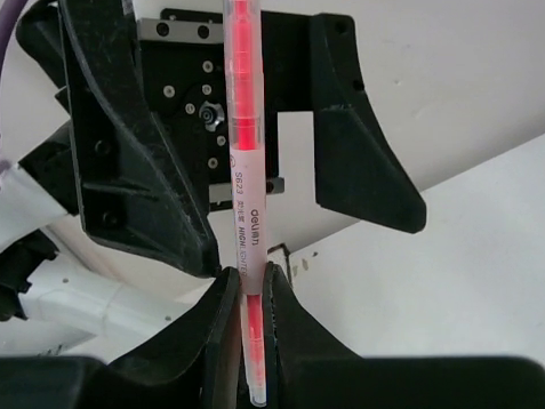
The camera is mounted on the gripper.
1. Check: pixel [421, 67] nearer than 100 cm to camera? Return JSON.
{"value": true}
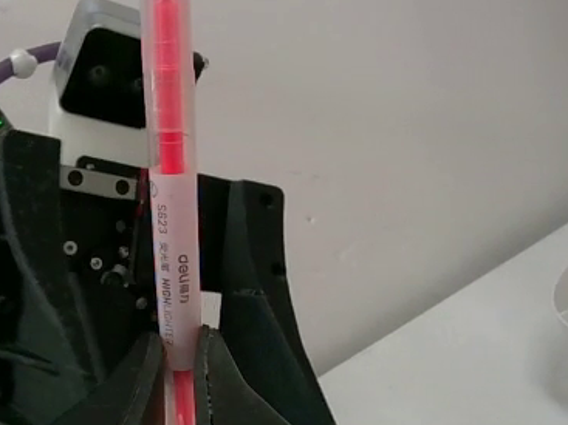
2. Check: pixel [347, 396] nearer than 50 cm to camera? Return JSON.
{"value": false}
